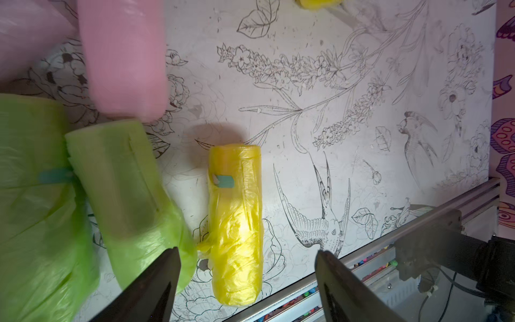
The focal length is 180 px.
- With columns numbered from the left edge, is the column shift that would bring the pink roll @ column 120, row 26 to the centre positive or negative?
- positive
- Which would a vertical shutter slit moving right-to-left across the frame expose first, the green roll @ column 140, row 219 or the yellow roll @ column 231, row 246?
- the yellow roll
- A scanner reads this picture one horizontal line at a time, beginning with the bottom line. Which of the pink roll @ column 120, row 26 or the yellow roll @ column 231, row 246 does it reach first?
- the yellow roll
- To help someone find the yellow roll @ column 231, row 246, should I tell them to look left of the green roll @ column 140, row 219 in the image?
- no
